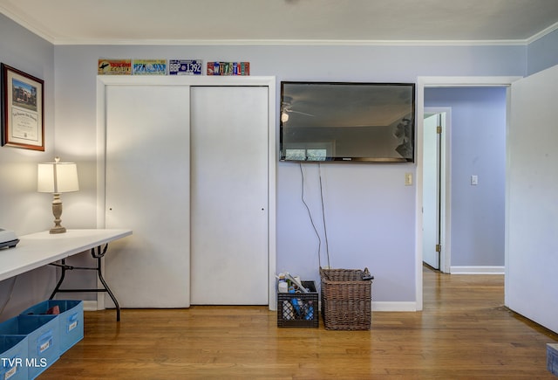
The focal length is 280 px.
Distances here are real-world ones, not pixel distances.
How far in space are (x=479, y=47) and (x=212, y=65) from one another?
2.36 meters

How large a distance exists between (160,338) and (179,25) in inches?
93.9

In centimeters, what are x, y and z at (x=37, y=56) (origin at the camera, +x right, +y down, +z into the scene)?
(-198, -109, 232)

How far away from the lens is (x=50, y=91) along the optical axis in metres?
2.45

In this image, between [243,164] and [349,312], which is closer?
[349,312]

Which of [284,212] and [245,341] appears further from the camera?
[284,212]

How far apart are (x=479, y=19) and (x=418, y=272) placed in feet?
6.78

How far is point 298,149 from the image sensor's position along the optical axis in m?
2.44

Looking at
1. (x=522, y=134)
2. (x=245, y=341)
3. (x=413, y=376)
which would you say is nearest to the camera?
(x=413, y=376)

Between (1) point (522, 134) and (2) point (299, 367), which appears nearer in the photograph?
(2) point (299, 367)

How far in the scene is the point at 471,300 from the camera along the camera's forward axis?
107 inches

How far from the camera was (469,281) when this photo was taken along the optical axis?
326cm

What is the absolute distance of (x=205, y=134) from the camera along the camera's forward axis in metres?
2.57

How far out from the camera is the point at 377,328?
2.21 m

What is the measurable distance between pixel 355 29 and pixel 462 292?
2.75 m

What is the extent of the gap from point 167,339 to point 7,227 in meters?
1.42

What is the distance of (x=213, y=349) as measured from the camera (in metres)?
1.91

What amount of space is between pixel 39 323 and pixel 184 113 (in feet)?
6.04

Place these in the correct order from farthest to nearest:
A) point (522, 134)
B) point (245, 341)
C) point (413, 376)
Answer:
point (522, 134)
point (245, 341)
point (413, 376)

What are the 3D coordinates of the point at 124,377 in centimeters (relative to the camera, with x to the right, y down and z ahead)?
(-89, 108, 164)

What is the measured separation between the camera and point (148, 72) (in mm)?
2504

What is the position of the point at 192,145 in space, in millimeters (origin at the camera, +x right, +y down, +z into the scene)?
(-786, -403, 2576)

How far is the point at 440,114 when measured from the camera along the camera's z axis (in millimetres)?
3596
